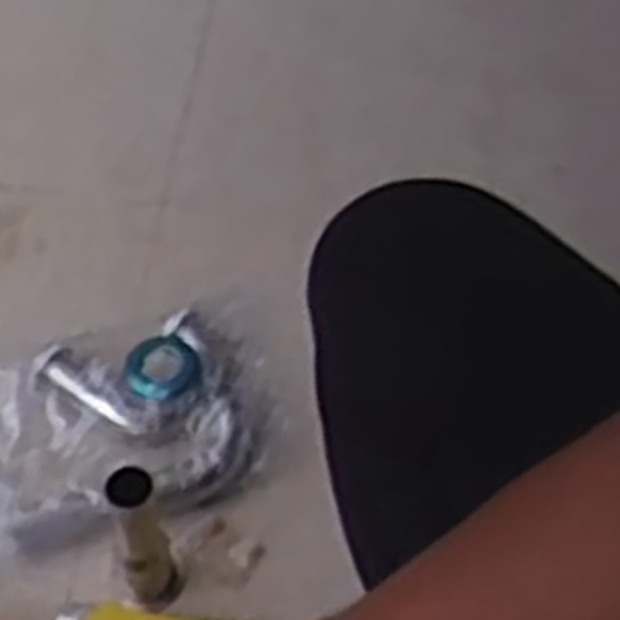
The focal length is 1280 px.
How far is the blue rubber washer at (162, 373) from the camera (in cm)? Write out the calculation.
Endpoints: (122, 368), (203, 368)
Actual span ≈ 6.3 cm
Span in the image = 203 - 122 = 81 px
Depth = focal length · actual span / span in the image = 1280 · 6.3 / 81 = 99.6 cm
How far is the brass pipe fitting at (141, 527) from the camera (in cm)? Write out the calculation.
Endpoints: (121, 467), (160, 606)
Actual span ≈ 9.8 cm
Span in the image = √((160 - 121)² + (606 - 467)²) = 144 px
Depth = focal length · actual span / span in the image = 1280 · 9.8 / 144 = 87.1 cm
